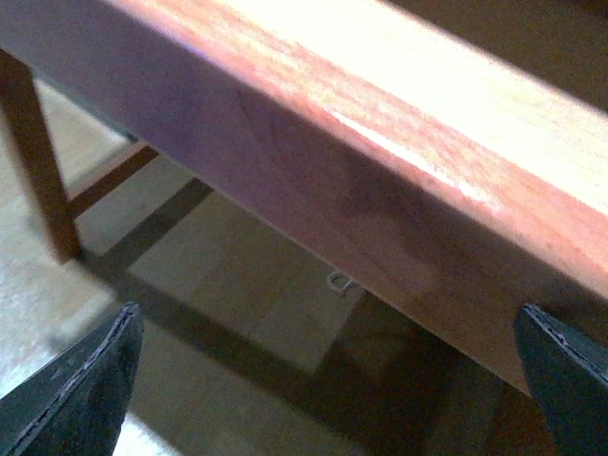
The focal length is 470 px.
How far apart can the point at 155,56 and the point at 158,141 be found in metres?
0.03

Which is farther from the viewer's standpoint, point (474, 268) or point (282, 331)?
point (282, 331)

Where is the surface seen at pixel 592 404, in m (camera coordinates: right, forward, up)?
(0.050, 0.082, -0.030)

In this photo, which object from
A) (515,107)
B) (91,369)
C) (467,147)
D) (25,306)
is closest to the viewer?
(91,369)

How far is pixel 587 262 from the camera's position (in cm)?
9.2

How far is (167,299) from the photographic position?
79.5cm

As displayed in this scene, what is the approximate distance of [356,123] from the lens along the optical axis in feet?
0.32

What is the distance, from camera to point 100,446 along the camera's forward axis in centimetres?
8.3

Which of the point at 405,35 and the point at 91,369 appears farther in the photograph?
the point at 405,35

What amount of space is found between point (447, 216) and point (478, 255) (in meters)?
0.01

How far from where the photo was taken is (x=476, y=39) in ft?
0.55

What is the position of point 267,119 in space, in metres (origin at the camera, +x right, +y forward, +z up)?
(-0.008, 0.106, 0.025)

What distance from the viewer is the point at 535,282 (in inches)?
3.86

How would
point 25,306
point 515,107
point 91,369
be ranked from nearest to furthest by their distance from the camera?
point 91,369 → point 515,107 → point 25,306

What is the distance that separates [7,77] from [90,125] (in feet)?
1.56

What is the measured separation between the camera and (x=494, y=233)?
0.308 feet

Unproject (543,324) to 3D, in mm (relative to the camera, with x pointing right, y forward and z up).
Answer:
(48, 94, -19)

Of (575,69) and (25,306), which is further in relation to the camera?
(25,306)

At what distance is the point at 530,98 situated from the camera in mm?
153

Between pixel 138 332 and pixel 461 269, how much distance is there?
0.07 m

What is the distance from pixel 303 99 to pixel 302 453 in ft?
2.33

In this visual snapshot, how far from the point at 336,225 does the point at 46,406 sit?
75mm

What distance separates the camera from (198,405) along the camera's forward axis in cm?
70.9
